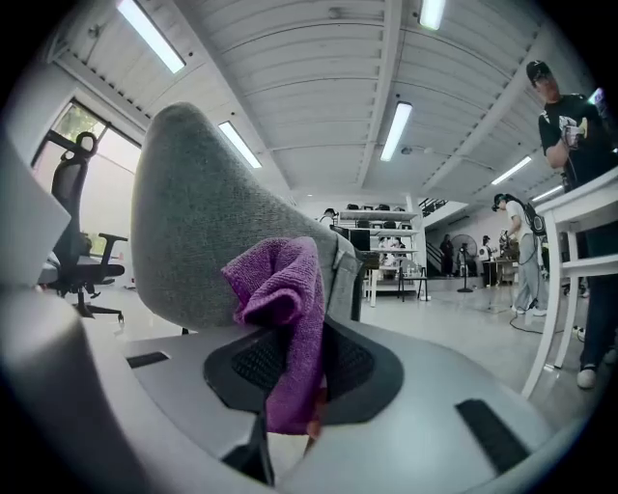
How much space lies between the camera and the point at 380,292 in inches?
122.77

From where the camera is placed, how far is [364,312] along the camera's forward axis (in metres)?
1.883

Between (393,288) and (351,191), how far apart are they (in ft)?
8.809

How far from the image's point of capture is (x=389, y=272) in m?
3.837

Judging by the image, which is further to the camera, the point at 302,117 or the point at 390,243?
the point at 390,243

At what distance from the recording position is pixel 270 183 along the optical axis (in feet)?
13.290

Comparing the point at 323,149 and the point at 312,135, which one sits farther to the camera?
the point at 323,149

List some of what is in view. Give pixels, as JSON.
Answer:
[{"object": "cloth", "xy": [285, 318]}]

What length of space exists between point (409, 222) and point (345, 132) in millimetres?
2704

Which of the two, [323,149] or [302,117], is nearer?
[302,117]

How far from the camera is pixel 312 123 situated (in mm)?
2058

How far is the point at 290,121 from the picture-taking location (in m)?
2.021

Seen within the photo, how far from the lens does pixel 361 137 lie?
2.261 m

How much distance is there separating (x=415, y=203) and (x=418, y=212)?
11.34 inches

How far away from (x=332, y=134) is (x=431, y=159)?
7.446 feet

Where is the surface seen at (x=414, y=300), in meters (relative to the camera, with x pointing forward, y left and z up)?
(2.344, -2.022, -1.070)

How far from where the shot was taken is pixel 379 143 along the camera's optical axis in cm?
232.6

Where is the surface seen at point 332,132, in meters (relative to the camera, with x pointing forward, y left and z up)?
(2.232, -0.423, 2.014)
